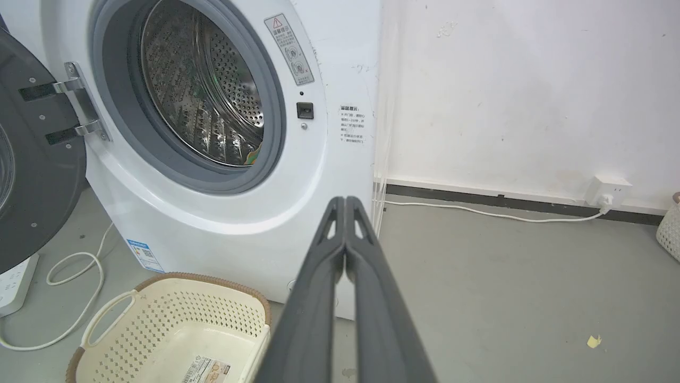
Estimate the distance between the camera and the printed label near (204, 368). About 0.518 metres
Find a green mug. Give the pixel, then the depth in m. I don't see a green mug.
